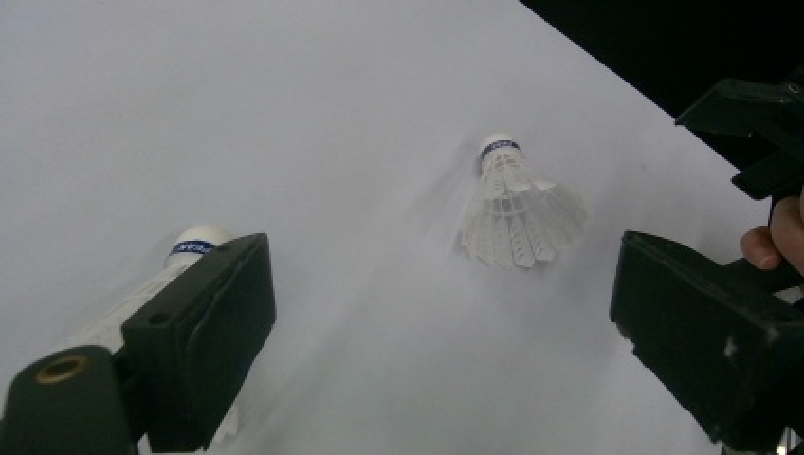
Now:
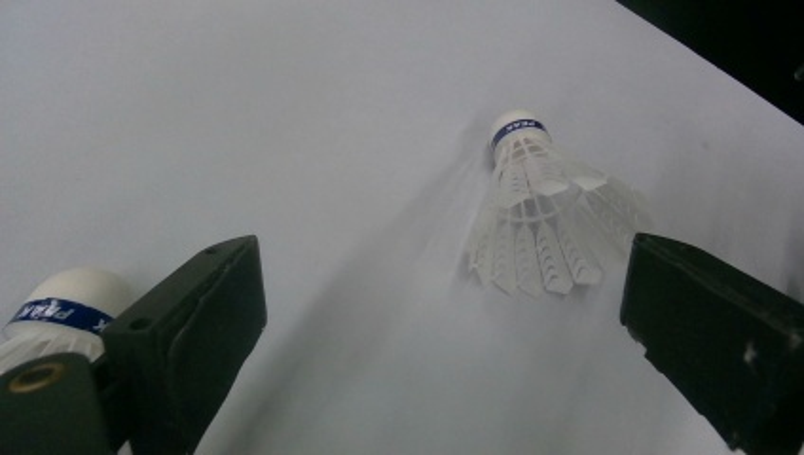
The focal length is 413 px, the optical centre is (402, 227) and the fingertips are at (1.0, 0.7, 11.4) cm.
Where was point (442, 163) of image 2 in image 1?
[443, 169]
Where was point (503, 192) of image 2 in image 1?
[487, 190]
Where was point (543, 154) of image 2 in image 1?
[516, 165]
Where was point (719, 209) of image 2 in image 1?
[649, 214]
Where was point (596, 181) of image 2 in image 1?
[551, 185]
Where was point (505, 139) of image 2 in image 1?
[490, 154]
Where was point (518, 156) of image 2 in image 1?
[499, 166]
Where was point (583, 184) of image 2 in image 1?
[543, 188]
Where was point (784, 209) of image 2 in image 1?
[699, 217]
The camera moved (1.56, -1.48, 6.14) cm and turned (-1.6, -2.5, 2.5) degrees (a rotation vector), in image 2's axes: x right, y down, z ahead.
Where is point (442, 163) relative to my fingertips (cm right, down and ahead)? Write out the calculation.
Match in image 1: (443, 169)
Lens distortion: small, but the shift is too small to rely on once the turn is undone
Depth by eye ≈ 19.1 cm
Right of the camera = (x − centre x) × depth ÷ focal length = (442 − 402) × 19.1 ÷ 413 = 1.8 cm
Down from the camera = (y − centre y) × depth ÷ focal length = (163 − 227) × 19.1 ÷ 413 = -3.0 cm
From the fingertips = (right, down, depth) − fingertips = (1.8, -3.0, 19.1) − (1.0, 0.7, 11.4) = (0.8, -3.7, 7.7) cm
Is that point where the fingertips would close? no
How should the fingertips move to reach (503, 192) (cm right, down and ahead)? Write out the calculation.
Match in image 1: (487, 190)
Lens distortion: small
With the camera's turn undone = (487, 190) rotated by (1.6, 2.5, -2.5) degrees = (504, 174)
Parallax in y = 174 − 192 = -18 px
Pixels from centre = 174 − 227 = -53 px
Depth = (focal length × move down − pixels from centre × move ahead) ÷ parallax = (413 × (-1.48) − (-53) × 6.14) ÷ (-18) = (-611.24 − (-325.42)) ÷ (-18) = -285.82 ÷ (-18) = 15.9 cm
Right of the camera = (x − centre x) × depth ÷ focal length = (503 − 402) × 15.9 ÷ 413 = 3.9 cm
Down from the camera = (y − centre y) × depth ÷ focal length = (192 − 227) × 15.9 ÷ 413 = -1.3 cm
From the fingertips = (right, down, depth) − fingertips = (3.9, -1.3, 15.9) − (1.0, 0.7, 11.4) = (2.9, -2.0, 4.5) cm
Is that point where the fingertips would close? no
